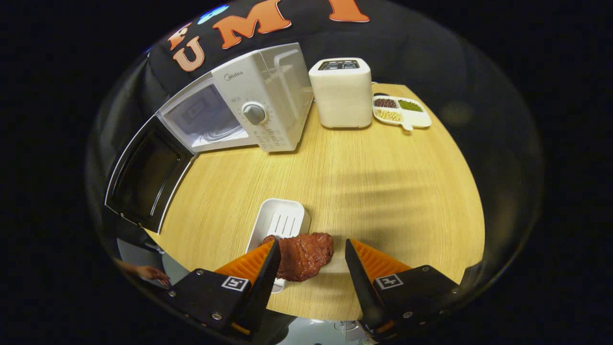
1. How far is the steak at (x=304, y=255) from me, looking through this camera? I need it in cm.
Estimated at 14.9 centimeters.
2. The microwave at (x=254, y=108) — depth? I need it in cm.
22.3 centimeters from the camera.
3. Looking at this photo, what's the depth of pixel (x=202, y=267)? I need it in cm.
23.6 centimeters from the camera.
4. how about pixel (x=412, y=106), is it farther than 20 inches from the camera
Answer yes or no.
No
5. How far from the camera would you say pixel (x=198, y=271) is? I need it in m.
I'd estimate 0.062 meters.
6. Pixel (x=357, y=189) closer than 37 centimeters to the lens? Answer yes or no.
Yes
